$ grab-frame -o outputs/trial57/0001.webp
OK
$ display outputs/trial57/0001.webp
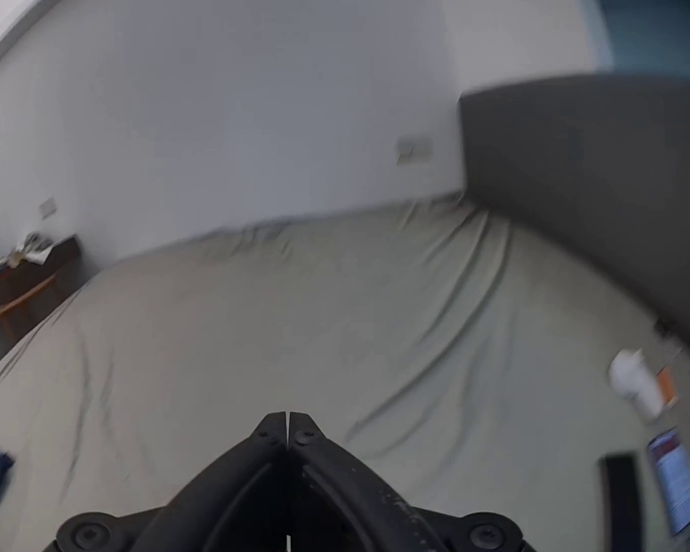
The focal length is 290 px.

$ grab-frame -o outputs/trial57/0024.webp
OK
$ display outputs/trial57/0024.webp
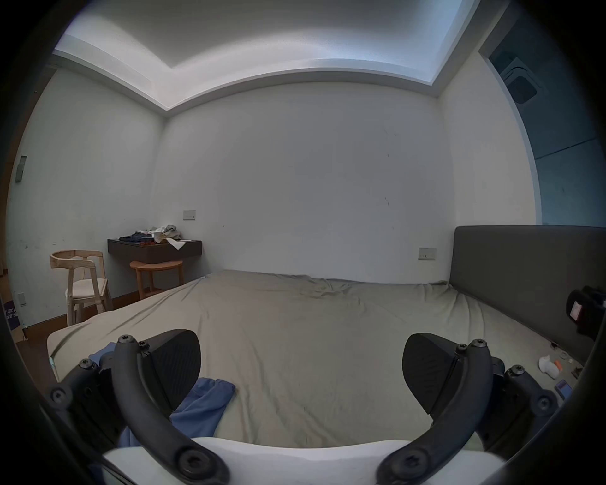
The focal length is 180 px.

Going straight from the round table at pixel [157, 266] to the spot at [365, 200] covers 1640 mm.
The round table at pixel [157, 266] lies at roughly 996 mm from the camera.
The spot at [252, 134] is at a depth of 1447 mm.
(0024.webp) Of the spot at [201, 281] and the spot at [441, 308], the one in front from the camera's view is the spot at [441, 308].
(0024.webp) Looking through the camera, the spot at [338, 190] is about 1368 mm away.
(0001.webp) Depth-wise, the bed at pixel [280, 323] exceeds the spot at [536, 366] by 195 mm.
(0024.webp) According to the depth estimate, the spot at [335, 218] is 1384 mm from the camera.
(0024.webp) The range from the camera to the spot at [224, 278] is 1265 mm.
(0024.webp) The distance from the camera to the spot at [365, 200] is 1339 mm.
